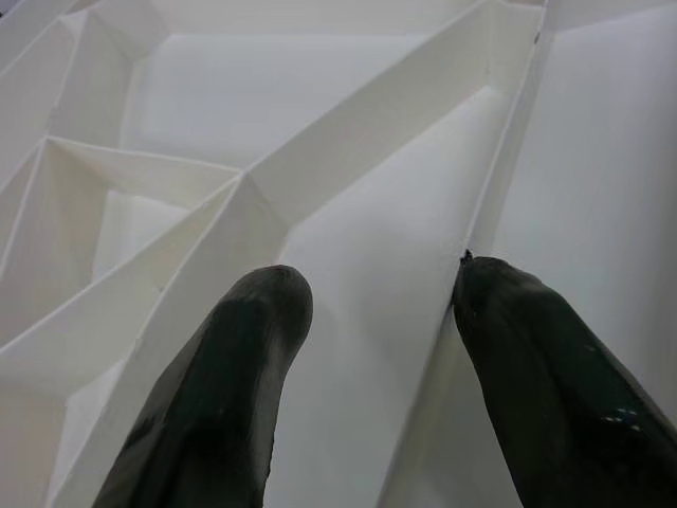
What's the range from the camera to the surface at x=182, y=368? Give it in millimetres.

64 mm

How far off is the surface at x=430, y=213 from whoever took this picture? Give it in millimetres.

144 mm

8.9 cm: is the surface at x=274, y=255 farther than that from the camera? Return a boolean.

True

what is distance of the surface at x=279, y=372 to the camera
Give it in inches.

3.0 in

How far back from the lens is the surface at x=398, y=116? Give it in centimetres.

14.9 cm

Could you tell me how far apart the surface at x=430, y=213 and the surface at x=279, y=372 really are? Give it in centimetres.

8.5 cm

